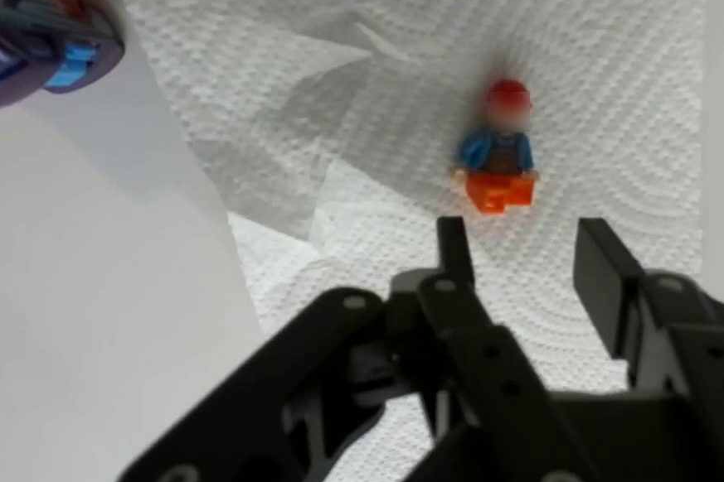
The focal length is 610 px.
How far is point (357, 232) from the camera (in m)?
0.185
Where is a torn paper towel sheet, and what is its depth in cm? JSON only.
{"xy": [338, 6], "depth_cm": 15.9}
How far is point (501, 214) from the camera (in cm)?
19.0
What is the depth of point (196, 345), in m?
0.202
